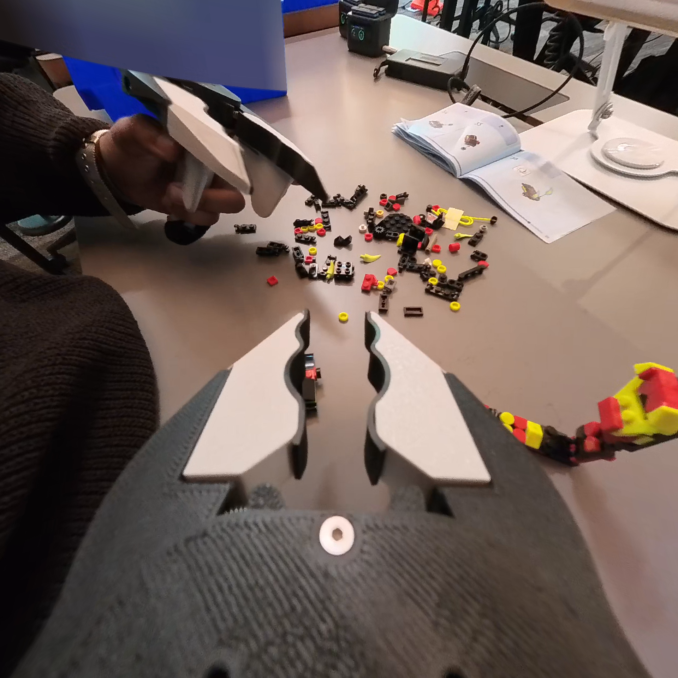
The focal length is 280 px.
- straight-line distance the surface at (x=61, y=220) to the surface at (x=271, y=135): 175.5 centimetres.
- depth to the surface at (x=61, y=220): 134.9 centimetres.
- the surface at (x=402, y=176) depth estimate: 34.5 centimetres.
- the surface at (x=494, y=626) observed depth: 4.0 centimetres.
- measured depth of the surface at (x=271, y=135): 20.8 centimetres.
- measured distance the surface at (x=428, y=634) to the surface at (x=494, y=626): 1.0 centimetres.
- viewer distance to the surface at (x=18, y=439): 13.2 centimetres.
